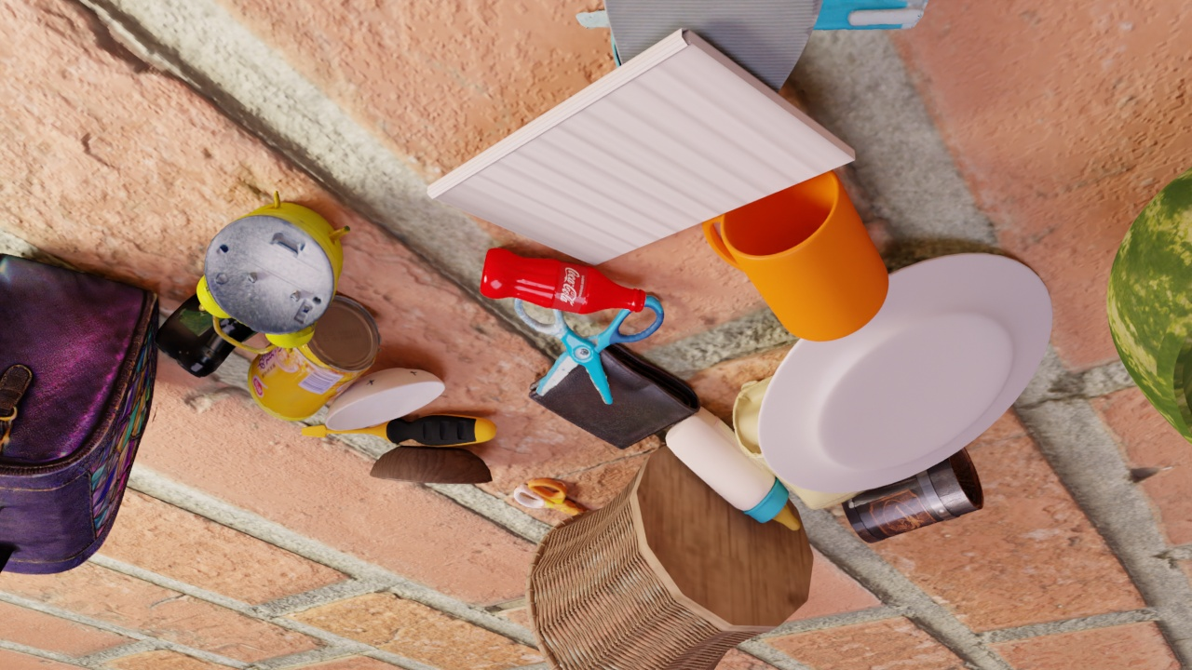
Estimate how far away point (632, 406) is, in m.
0.732
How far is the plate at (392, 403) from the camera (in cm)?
73.4
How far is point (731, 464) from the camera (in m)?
0.746
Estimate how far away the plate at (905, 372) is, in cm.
65.1
